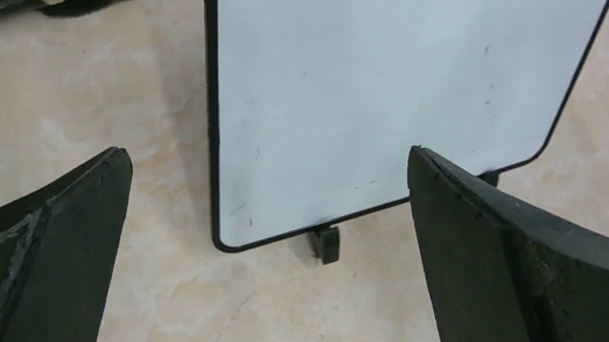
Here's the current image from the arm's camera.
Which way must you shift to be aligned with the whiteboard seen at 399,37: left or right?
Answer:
The whiteboard seen at 399,37 is positioned to the gripper's right.
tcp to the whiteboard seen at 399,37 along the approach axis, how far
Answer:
The forward offset of the whiteboard seen at 399,37 from the gripper's fingertips along the tool axis is 134 mm.
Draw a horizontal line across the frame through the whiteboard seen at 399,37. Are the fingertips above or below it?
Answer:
The fingertips appear below the whiteboard seen at 399,37 in the frame.
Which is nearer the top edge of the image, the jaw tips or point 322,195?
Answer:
The jaw tips are nearer the top of the image than point 322,195.
